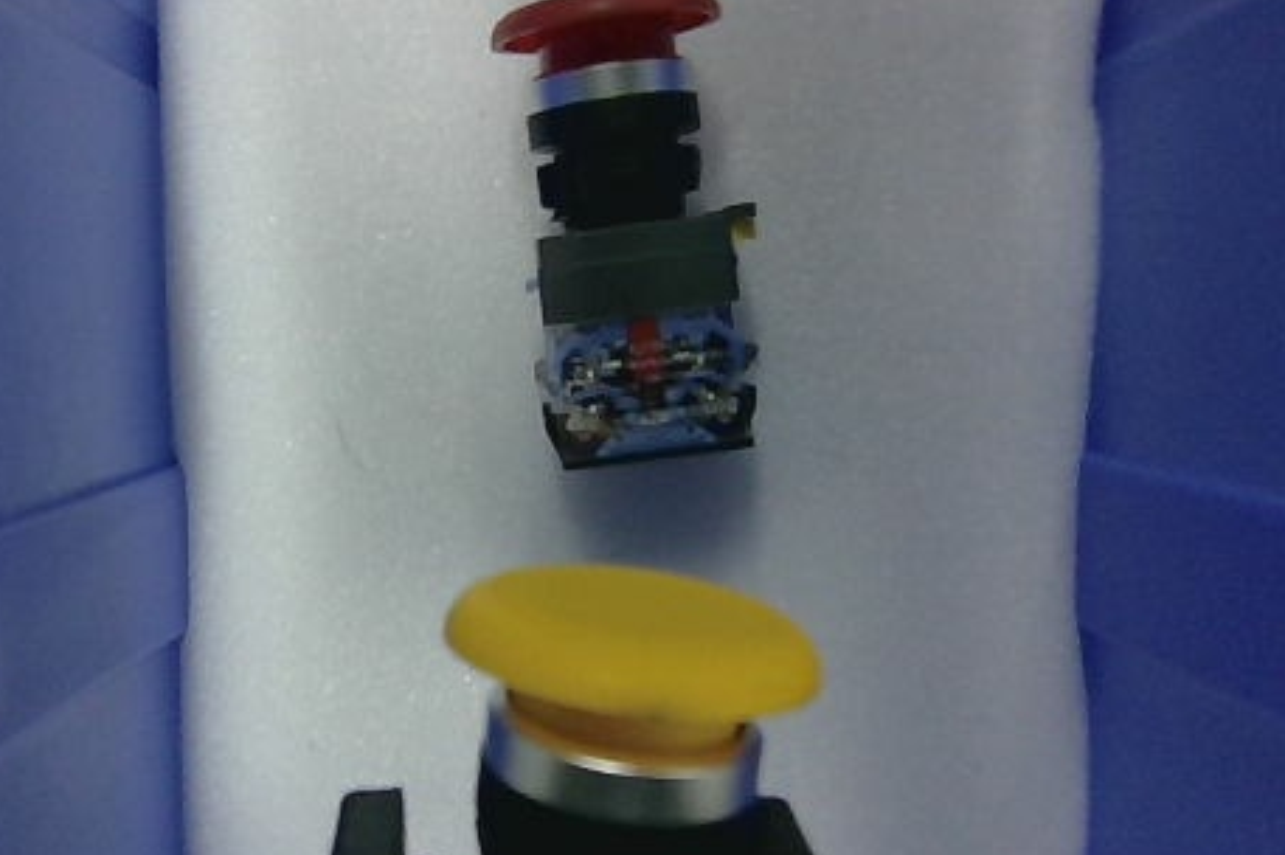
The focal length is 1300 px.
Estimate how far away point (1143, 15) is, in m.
0.219
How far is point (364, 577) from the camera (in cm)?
25.2
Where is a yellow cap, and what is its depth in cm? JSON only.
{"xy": [617, 656], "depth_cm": 14.2}
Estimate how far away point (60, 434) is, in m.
0.202
